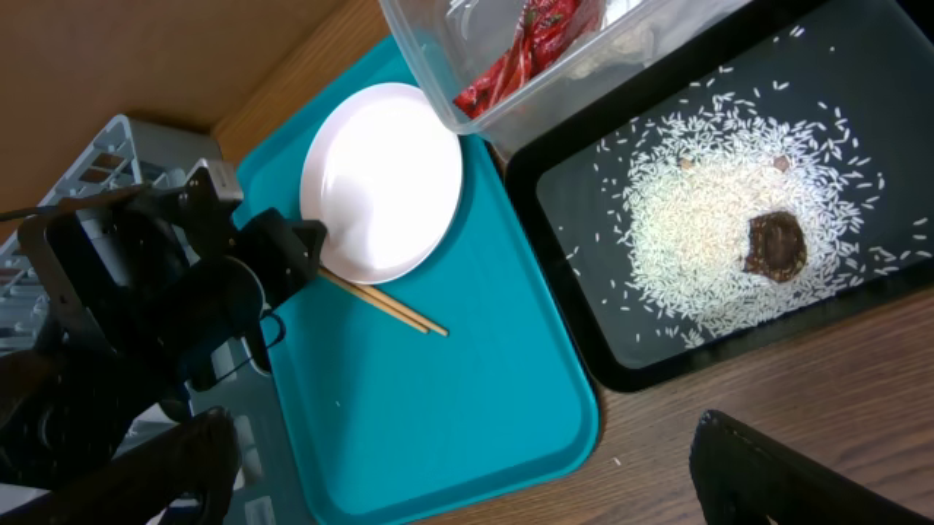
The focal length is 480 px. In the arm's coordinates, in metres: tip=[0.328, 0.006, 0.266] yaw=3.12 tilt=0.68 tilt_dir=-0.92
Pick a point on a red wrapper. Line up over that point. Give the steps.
Red wrapper: at (543, 31)
Spot straight below the gripper: (638, 339)
Gap right in the picture ≈ -0.048 m
Gap up in the picture ≈ 0.211 m
Picture right, in the arm's axes = (cos(yaw), sin(yaw)) = (cos(3.12), sin(3.12)) = (-1.000, 0.022)
Picture up, in the arm's axes = (-sin(yaw), cos(yaw)) = (-0.022, -1.000)
Move = gap right × picture right + gap up × picture up = -0.048 × (-1.000, 0.022) + 0.211 × (-0.022, -1.000) = (0.043, -0.212) m
Target = tip + move = (0.328, 0.006) + (0.043, -0.212) = (0.371, -0.206) m
Length of the move = √(0.043² + (-0.212)²) = 0.216 m
Lined up before the move (within 0.02 m)? 0.216 ≥ 0.02, so no
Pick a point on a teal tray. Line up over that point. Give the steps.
Teal tray: at (435, 422)
Spot straight below the gripper: (638, 339)
Gap right in the picture ≈ -0.168 m
Gap up in the picture ≈ -0.078 m
Picture right, in the arm's axes = (cos(yaw), sin(yaw)) = (cos(3.12), sin(3.12)) = (-1.000, 0.022)
Picture up, in the arm's axes = (-sin(yaw), cos(yaw)) = (-0.022, -1.000)
Move = gap right × picture right + gap up × picture up = -0.168 × (-1.000, 0.022) + (-0.078) × (-0.022, -1.000) = (0.170, 0.074) m
Target = tip + move = (0.328, 0.006) + (0.170, 0.074) = (0.498, 0.080) m
Length of the move = √(0.170² + 0.074²) = 0.185 m
Lined up before the move (within 0.02 m)? 0.185 ≥ 0.02, so no
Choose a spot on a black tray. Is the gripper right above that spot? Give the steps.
Black tray: at (880, 63)
Spot straight below the gripper: (638, 339)
Gap right in the picture ≈ 0.143 m
Gap up in the picture ≈ 0.169 m
Picture right, in the arm's axes = (cos(yaw), sin(yaw)) = (cos(3.12), sin(3.12)) = (-1.000, 0.022)
Picture up, in the arm's axes = (-sin(yaw), cos(yaw)) = (-0.022, -1.000)
Move = gap right × picture right + gap up × picture up = 0.143 × (-1.000, 0.022) + 0.169 × (-0.022, -1.000) = (-0.147, -0.166) m
Target = tip + move = (0.328, 0.006) + (-0.147, -0.166) = (0.181, -0.160) m
Length of the move = √((-0.147)² + (-0.166)²) = 0.222 m
Lined up (within 0.02 m)? 0.222 ≥ 0.02, so no
